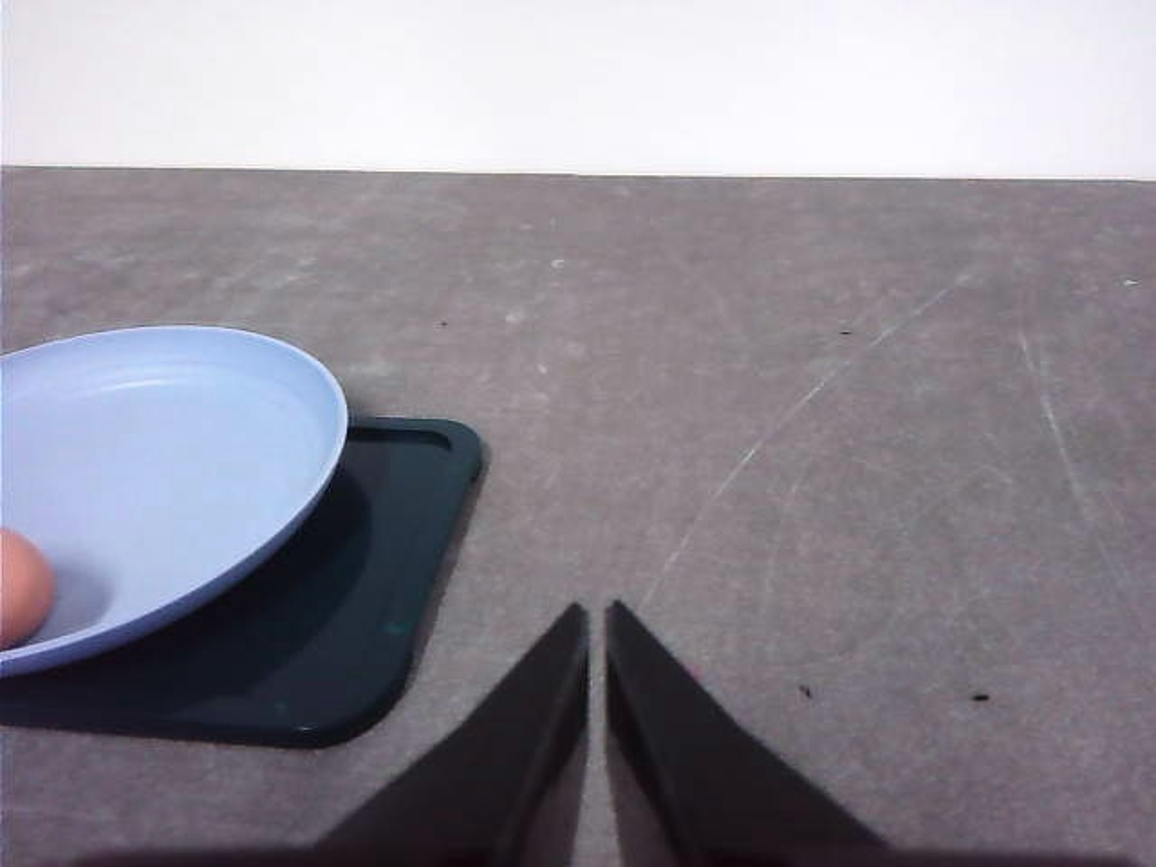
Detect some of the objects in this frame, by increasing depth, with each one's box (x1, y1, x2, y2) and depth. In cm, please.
orange round object: [0, 529, 54, 648]; 25.2 cm
black plastic tray: [0, 419, 482, 748]; 26.4 cm
light blue plate: [0, 327, 347, 677]; 33.7 cm

